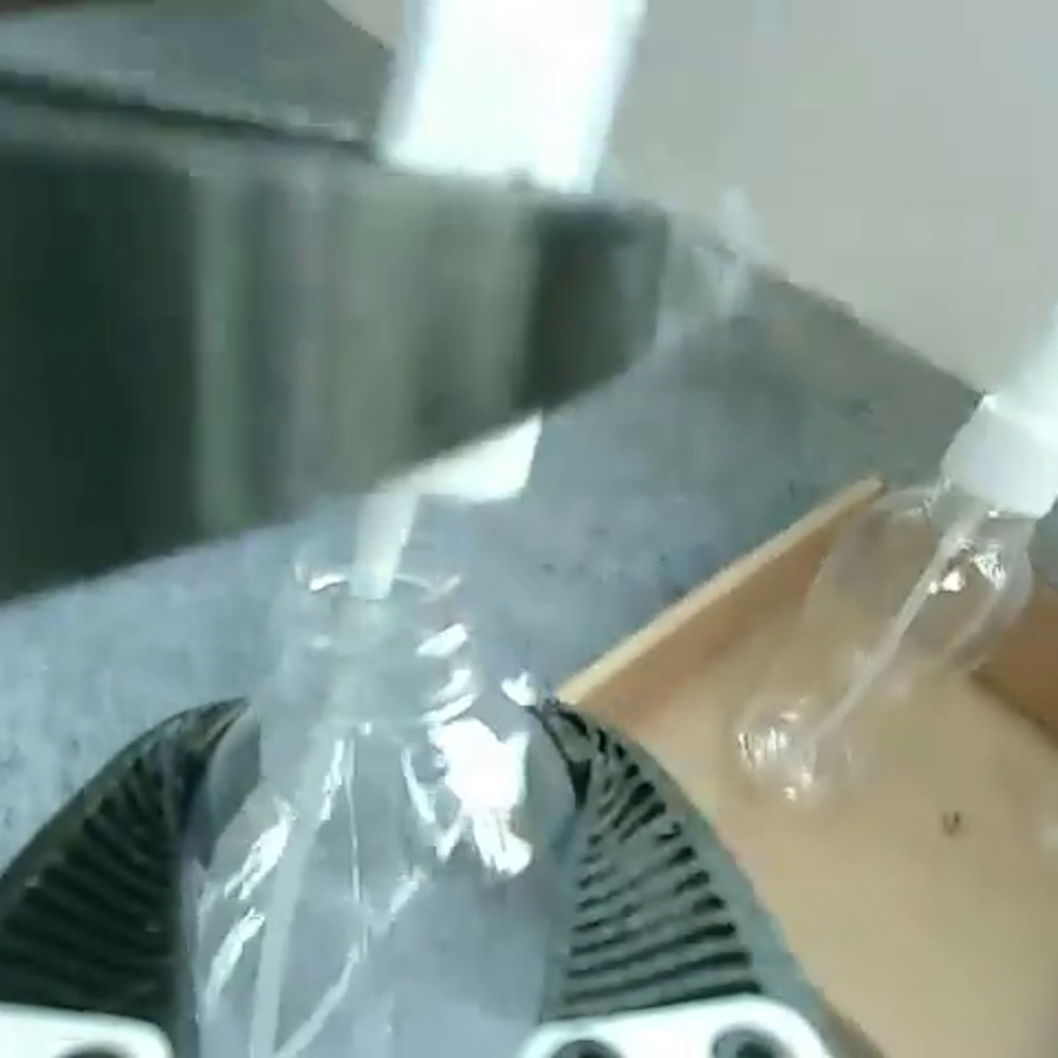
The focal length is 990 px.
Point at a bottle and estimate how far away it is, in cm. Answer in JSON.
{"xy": [922, 585], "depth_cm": 22.4}
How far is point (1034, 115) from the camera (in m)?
0.367
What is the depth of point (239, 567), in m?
0.313
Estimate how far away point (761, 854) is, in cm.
26.5
